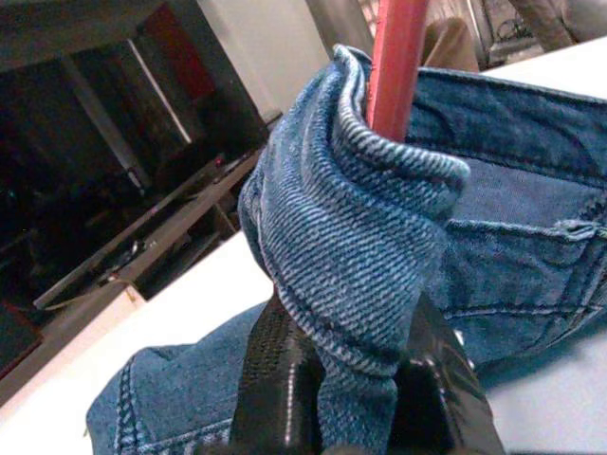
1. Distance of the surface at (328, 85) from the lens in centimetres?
6.7 cm
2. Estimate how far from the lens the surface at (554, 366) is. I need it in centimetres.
21.9 cm
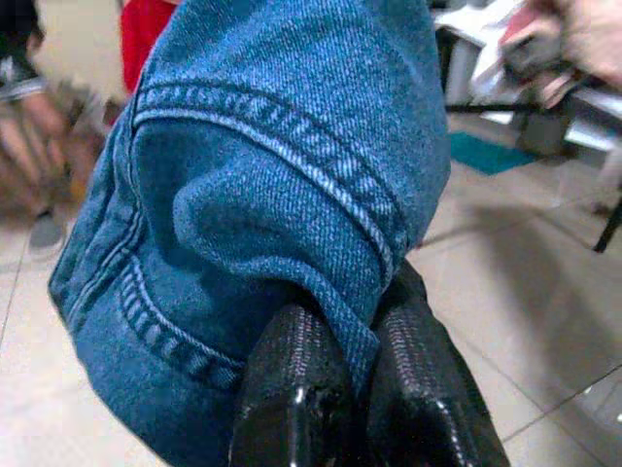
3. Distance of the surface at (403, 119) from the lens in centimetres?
8.2 cm
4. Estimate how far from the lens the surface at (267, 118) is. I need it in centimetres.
8.0 cm
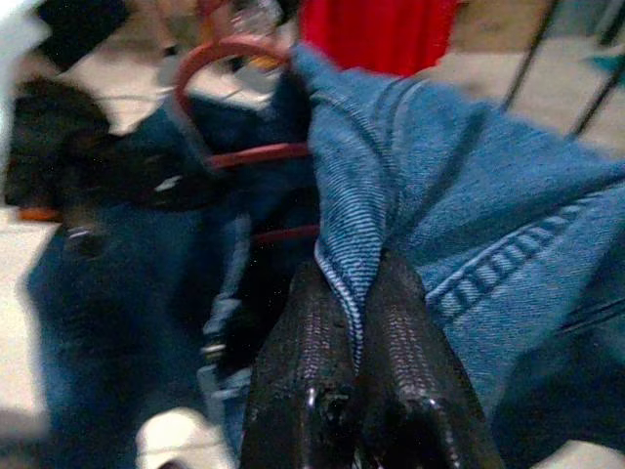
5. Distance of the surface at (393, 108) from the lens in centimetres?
12.3 cm
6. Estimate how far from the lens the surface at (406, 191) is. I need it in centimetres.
11.6 cm
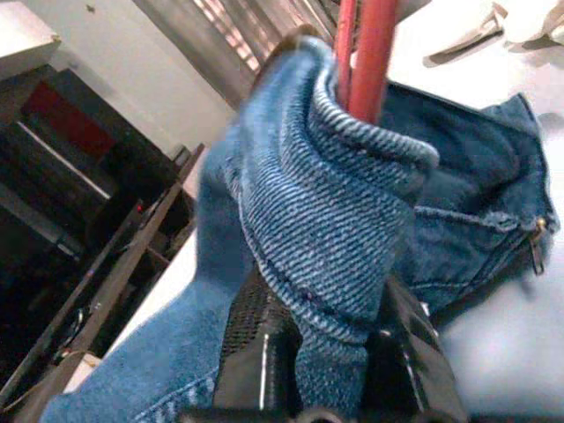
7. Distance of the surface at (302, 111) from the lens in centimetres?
6.7 cm
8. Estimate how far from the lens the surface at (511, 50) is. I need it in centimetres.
36.7 cm
